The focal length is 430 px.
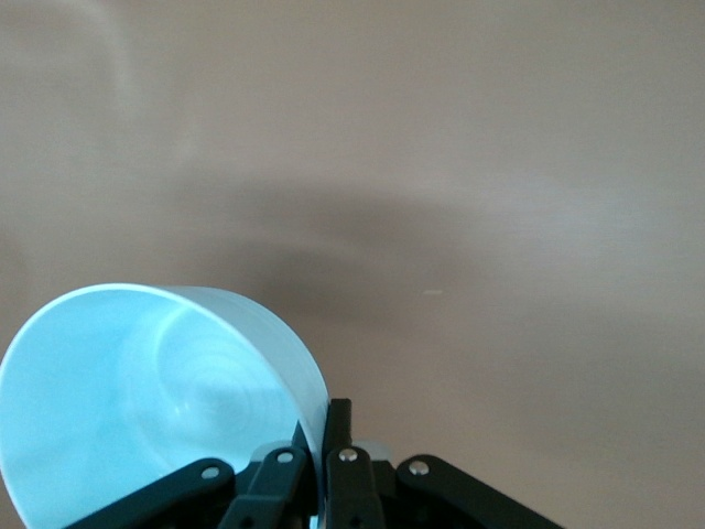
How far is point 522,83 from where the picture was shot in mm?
318

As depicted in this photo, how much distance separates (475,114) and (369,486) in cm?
29.8

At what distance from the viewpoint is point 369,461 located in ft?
0.377

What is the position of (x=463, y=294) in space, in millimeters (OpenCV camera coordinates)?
(86, 23, 342)

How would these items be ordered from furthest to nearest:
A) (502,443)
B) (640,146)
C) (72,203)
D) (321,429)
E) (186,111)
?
(72,203), (186,111), (502,443), (640,146), (321,429)

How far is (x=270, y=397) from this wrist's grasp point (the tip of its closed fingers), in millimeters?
28

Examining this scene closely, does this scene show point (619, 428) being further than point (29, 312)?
No

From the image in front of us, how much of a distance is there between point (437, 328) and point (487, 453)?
11.0 centimetres

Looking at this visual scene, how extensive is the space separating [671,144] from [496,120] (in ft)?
0.399

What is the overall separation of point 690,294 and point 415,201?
0.210m

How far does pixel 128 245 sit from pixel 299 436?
35.0 centimetres

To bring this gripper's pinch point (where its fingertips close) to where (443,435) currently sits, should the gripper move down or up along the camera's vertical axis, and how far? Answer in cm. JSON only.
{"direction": "down", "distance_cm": 8.2}

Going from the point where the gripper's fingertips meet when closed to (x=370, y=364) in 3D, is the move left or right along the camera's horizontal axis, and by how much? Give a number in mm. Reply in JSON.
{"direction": "right", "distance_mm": 24}

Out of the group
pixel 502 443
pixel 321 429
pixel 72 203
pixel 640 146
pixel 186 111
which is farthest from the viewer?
pixel 72 203

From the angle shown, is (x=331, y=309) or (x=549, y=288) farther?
(x=331, y=309)

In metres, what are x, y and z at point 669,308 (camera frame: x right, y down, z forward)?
(0.229, 0.030, 0.308)

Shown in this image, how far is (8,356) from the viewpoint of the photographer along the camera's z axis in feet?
0.451

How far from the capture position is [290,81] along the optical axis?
0.359 meters

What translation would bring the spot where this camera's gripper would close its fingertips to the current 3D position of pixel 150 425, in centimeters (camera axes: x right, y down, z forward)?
(-7.6, 0.8, 1.5)

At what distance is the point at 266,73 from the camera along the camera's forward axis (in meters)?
0.363

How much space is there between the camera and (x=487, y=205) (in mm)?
332

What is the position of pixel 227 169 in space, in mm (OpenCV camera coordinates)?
(-114, -86, 378)

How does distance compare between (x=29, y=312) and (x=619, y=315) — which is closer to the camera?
(x=619, y=315)

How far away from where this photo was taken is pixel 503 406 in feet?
1.120

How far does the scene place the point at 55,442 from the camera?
152 mm

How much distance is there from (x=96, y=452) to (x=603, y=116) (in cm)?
36.3

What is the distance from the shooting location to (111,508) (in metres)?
0.096
